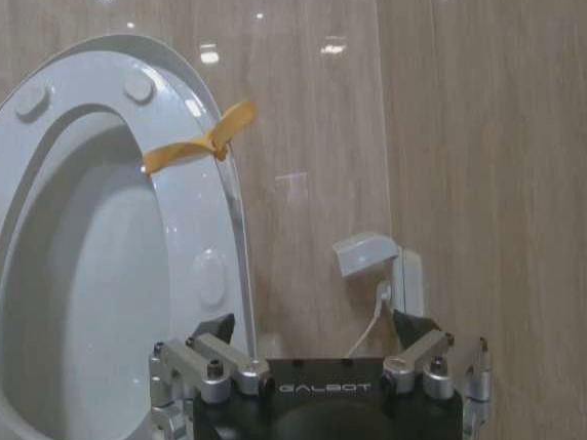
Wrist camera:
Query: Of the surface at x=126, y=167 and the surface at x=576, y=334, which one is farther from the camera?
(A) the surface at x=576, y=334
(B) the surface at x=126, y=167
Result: B
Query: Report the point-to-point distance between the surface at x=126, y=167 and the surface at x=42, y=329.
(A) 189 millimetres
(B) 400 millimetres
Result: A
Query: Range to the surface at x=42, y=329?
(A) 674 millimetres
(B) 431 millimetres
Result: B
